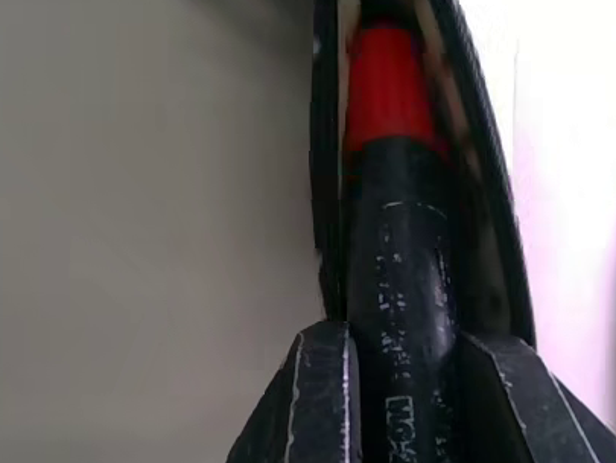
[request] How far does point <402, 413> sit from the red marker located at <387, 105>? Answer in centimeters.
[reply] 5.4
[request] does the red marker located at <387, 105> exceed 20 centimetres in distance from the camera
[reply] No.
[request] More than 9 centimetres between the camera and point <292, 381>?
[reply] No.
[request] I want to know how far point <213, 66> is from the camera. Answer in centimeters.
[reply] 16.9
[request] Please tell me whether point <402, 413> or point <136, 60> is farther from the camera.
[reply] point <136, 60>
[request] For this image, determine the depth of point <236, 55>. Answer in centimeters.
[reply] 17.3
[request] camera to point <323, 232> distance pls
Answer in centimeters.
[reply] 10.9
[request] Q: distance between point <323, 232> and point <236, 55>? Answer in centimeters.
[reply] 8.5
